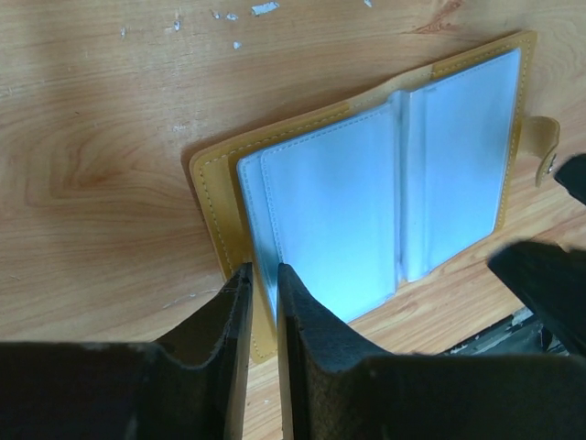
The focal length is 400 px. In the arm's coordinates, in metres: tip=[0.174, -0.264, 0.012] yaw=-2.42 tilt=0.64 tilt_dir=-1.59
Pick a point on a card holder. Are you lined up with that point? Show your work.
Card holder: pixel (372, 192)
Where the gripper would land if lowered straight down: (255, 261)
Offset right in the picture ≈ 0.048 m
Offset up in the picture ≈ 0.024 m
Picture right, in the arm's axes = (cos(yaw), sin(yaw)) = (cos(-2.42), sin(-2.42)) = (-0.751, -0.661)
Picture up, in the arm's axes = (-sin(yaw), cos(yaw)) = (0.661, -0.751)
Move = offset right × picture right + offset up × picture up = 0.048 × (-0.751, -0.661) + 0.024 × (0.661, -0.751) = (-0.020, -0.050) m
New position = tip + move = (0.174, -0.264) + (-0.020, -0.050) = (0.154, -0.314) m
Length of the move = √((-0.020)² + (-0.050)²) = 0.054 m
Lined up (within 0.02 m)? 0.054 ≥ 0.02, so no
